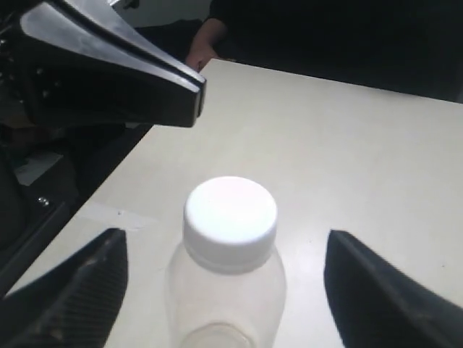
lens-to-bottle cap distance	14.4cm
width of the bottle cap in scene	3.7cm
